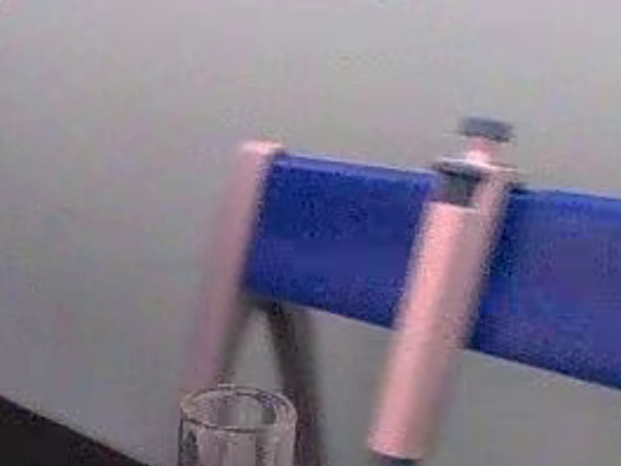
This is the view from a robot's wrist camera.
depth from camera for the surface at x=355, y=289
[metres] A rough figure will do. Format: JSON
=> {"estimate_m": 0.42}
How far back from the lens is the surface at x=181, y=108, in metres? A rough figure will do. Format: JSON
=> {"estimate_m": 0.64}
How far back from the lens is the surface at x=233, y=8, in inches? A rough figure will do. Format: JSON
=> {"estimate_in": 24}
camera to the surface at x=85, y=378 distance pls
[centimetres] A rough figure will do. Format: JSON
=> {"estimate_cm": 75}
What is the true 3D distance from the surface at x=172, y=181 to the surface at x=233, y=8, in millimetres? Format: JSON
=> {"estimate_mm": 129}
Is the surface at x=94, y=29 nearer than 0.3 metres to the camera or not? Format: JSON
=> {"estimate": false}
